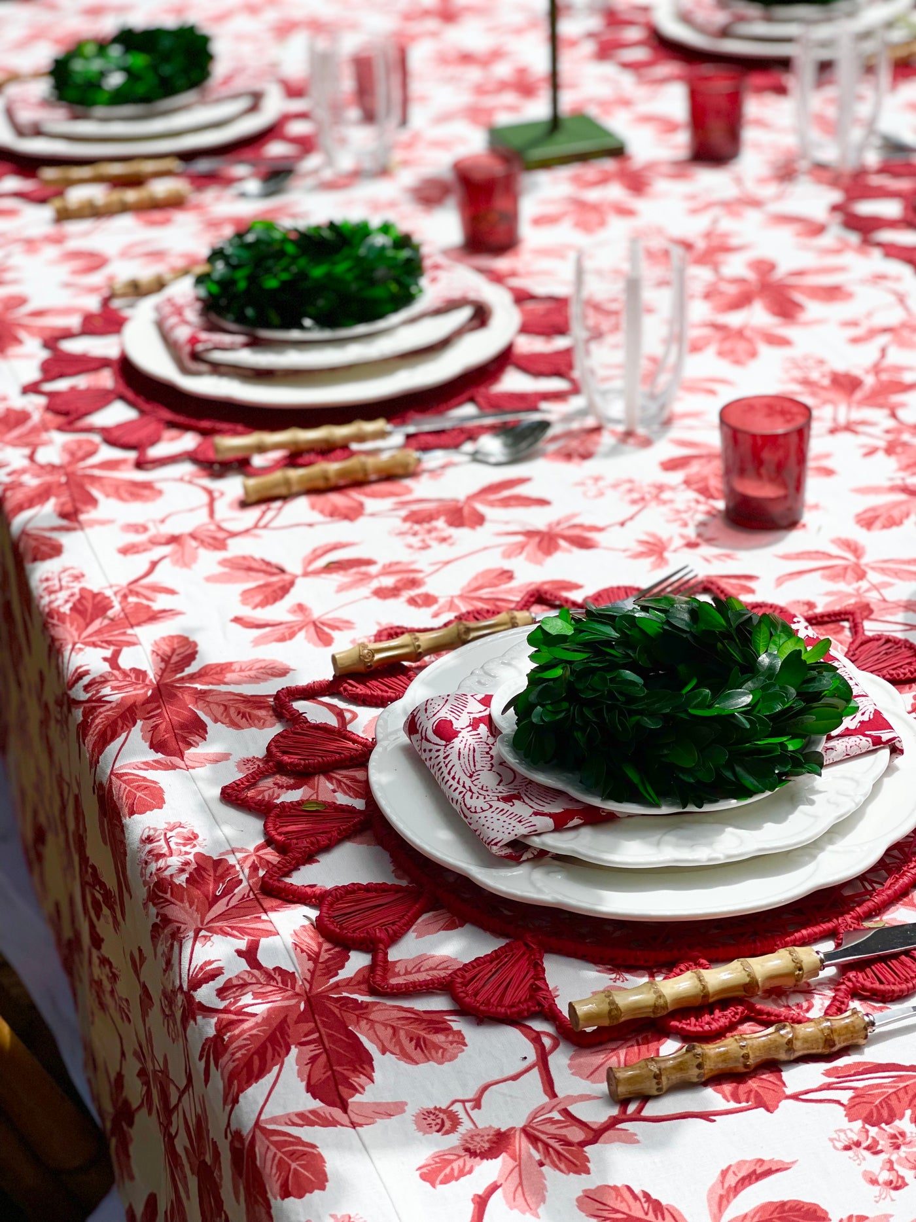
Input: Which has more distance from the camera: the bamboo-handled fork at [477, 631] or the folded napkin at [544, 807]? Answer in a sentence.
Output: That's the bamboo-handled fork.
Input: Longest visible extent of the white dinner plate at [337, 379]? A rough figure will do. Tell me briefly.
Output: close to 26 cm
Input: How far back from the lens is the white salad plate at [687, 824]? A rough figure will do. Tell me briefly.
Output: 100 cm.
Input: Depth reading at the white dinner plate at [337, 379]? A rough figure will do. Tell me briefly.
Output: Somewhere near 144 cm.
